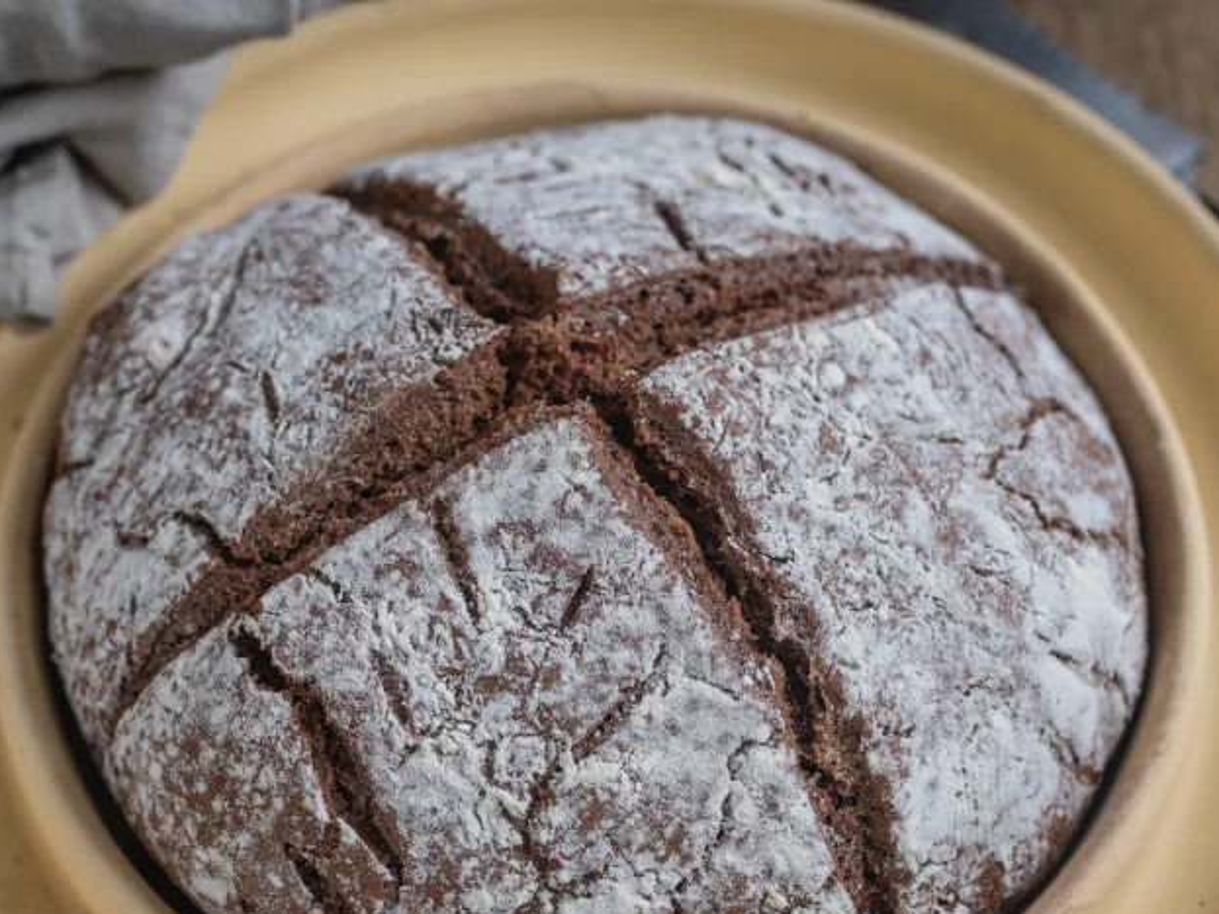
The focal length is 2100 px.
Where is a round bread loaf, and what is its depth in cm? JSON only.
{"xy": [591, 588], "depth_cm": 39.7}
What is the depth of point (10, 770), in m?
0.44
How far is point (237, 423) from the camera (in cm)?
42.5
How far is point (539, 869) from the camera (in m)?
0.39
